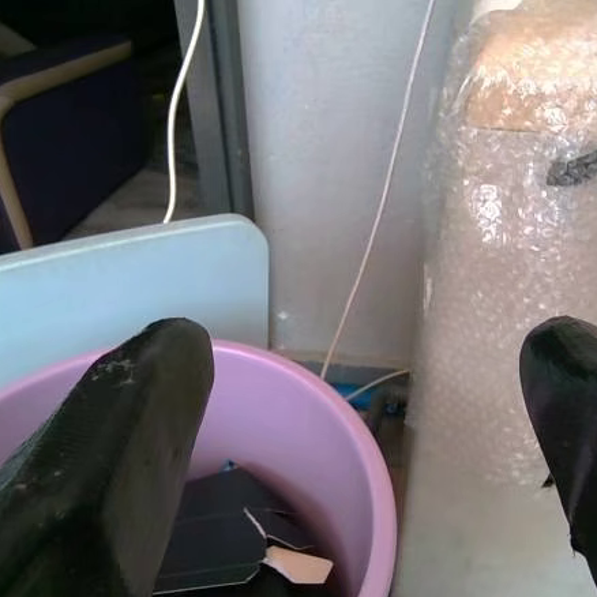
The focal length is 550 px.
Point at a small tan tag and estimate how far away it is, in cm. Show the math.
Pixel: (295, 563)
Edges: (265, 560), (328, 575)
Span in the image = sqrt((328 - 265)^2 + (575 - 560)^2) = 65 px
Real span ≈ 4.6 cm
Distance = focal length * real span / span in the image = 550 * 4.6 / 65 = 38.9 cm
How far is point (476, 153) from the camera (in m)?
0.345
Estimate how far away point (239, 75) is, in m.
0.839
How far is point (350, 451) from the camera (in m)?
0.368
